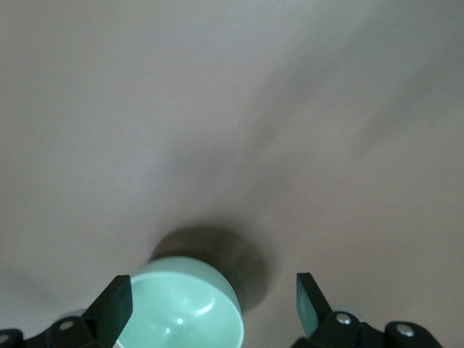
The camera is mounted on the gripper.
<question>distance from camera to the green bowl at [190, 312]? No need to be exact. Write numbers in words.</question>
<answer>Twelve inches</answer>
<question>What planar nudge makes the fingers point straight at the green bowl at [190, 312]? No need to be exact. Write numbers in words.</question>
<answer>Left one inch and down four inches</answer>
